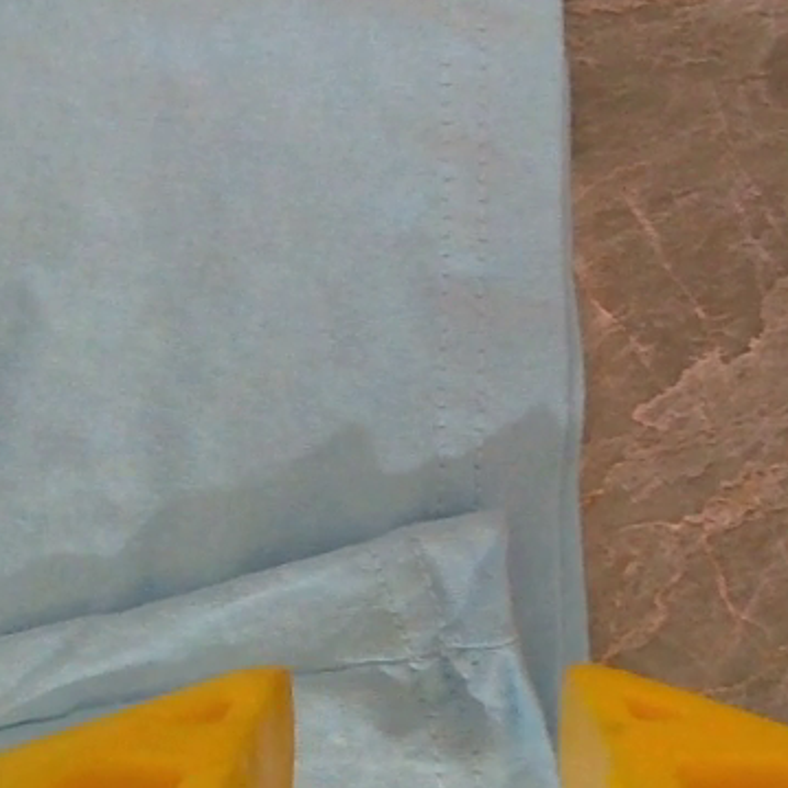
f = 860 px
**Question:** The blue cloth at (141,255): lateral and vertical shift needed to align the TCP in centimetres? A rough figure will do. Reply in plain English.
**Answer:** Relative to where the gripper currently aims, the blue cloth at (141,255) lies 5 centimeters to the left and 3 centimeters up.

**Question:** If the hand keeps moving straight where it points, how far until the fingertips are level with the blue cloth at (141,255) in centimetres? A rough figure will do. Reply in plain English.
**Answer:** The approach depth from the fingertips to the blue cloth at (141,255) is about 7 centimeters.

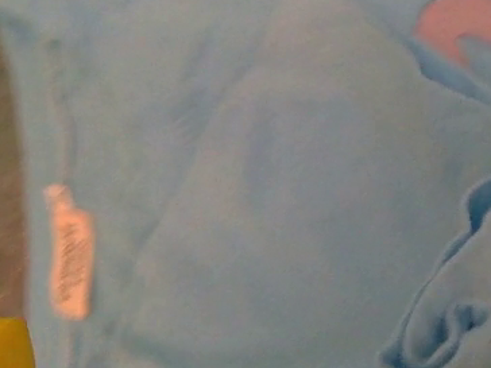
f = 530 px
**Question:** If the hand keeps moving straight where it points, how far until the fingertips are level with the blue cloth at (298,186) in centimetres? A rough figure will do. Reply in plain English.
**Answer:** The approach depth from the fingertips to the blue cloth at (298,186) is about 8 centimeters.

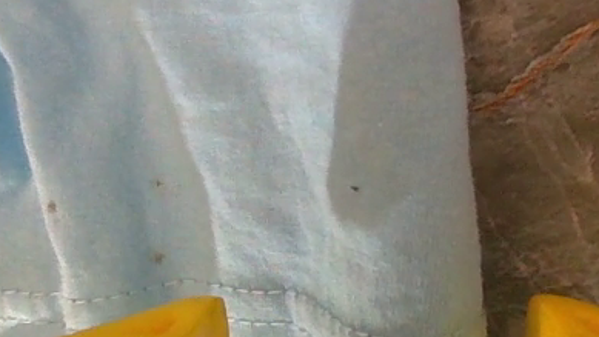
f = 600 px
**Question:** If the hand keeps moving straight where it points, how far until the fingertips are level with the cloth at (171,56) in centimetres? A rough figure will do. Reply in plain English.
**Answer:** The approach depth from the fingertips to the cloth at (171,56) is about 4 centimeters.

